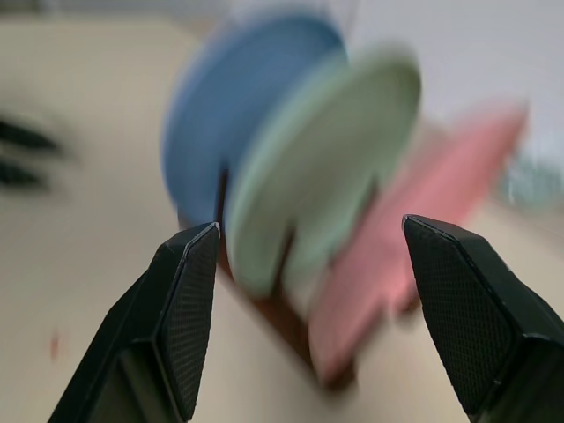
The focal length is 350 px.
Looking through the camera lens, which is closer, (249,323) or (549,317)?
(549,317)

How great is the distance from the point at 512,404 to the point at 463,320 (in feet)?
0.05

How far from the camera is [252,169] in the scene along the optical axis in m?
0.17

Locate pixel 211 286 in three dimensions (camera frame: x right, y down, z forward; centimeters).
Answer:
(-1.8, 2.1, 9.4)

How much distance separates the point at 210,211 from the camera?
0.866ft

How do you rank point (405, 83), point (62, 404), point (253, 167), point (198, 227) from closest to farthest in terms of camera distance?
point (62, 404), point (198, 227), point (253, 167), point (405, 83)

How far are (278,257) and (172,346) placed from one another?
0.19 meters

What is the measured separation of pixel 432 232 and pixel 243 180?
103 mm

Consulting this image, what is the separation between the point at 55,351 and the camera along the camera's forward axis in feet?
0.78

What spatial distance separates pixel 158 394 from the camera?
0.06 meters

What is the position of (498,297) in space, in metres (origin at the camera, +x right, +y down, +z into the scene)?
(0.040, 0.016, 0.062)

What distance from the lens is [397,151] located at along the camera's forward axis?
28.4cm

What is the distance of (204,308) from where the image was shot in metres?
0.09

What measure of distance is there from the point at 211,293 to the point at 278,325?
0.20 m

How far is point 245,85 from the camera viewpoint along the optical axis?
23.4 centimetres

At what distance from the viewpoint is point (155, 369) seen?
0.196 feet

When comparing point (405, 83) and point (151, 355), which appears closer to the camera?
point (151, 355)

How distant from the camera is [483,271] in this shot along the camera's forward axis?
2.64 inches

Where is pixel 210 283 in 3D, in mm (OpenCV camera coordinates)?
(-18, 19, 93)

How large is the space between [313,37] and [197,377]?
247 millimetres

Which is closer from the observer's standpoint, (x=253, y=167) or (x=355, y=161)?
(x=253, y=167)

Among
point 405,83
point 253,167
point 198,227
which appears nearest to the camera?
point 198,227
